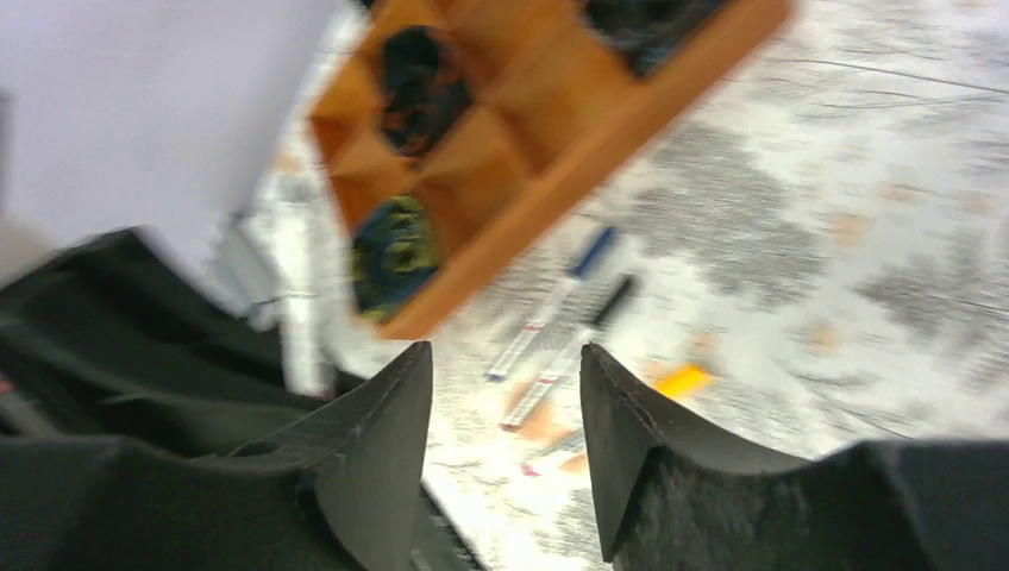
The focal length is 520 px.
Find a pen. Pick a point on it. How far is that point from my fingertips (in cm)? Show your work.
Where the fingertips would meet: at (505, 351), depth ≈ 14.9 cm
Pen: at (600, 244), depth ≈ 34.4 cm
Forward = object depth - fingertip depth = 34.4 - 14.9 = 19.5 cm
Right of the fingertips ≈ 6.2 cm
Down from the fingertips ≈ -4.9 cm
Straight-line distance = √(forward² + right² + down²) = √(19.5² + 6.2² + (-4.9)²) = 21.0 cm
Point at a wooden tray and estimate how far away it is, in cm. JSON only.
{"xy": [562, 118], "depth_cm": 37.8}
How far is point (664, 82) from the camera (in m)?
0.288
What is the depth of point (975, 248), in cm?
23.7
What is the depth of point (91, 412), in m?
0.152
